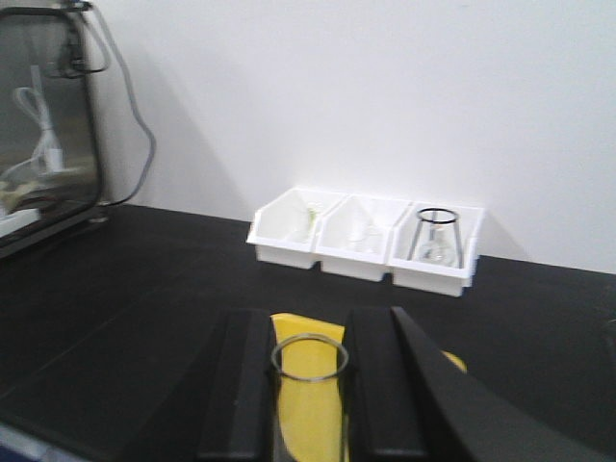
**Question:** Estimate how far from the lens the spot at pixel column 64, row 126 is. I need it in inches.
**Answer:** 47.9 in

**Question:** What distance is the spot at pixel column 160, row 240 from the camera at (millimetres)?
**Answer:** 1222 mm

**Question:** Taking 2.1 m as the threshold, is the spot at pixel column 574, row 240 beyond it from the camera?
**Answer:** no

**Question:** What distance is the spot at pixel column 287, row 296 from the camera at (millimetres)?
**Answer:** 937 mm

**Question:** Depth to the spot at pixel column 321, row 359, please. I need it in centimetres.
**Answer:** 10.8 cm

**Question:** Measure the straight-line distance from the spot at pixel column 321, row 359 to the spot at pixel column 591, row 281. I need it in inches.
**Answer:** 40.7 in

